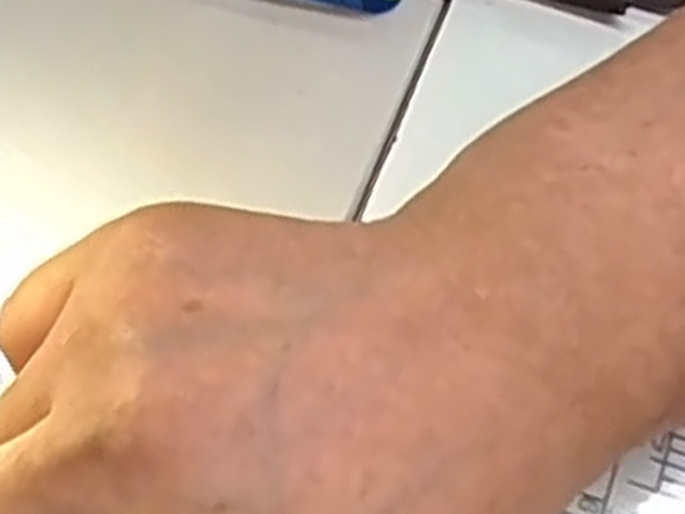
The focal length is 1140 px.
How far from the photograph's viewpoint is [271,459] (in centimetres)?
18.1

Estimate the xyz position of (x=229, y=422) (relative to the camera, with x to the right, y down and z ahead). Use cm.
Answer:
(-1.8, 2.6, 18.0)

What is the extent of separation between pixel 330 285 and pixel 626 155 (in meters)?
0.06

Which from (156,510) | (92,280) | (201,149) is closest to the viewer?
(156,510)

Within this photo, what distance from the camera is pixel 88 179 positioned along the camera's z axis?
0.955ft

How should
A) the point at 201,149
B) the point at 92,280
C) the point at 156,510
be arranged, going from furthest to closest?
1. the point at 201,149
2. the point at 92,280
3. the point at 156,510

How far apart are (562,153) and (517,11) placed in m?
0.09

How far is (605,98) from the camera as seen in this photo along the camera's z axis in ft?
0.72

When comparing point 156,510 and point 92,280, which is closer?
point 156,510

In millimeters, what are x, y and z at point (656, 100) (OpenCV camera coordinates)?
(59, -30, 214)

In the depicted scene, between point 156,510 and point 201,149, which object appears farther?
point 201,149

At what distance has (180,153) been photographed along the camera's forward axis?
0.957ft

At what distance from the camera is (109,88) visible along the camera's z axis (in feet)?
0.98

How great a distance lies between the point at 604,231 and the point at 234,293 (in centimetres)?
6.6

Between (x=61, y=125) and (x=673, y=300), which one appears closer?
(x=673, y=300)

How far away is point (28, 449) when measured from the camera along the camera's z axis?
0.19 metres

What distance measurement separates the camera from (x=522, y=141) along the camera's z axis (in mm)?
217

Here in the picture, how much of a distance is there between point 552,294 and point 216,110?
4.91 inches

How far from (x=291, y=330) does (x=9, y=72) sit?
0.497 ft

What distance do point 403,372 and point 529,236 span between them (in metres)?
0.03

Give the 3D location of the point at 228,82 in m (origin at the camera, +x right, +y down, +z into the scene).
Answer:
(-0.030, -0.045, 0.293)

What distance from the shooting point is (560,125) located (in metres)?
0.22

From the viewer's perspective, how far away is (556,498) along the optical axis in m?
0.20
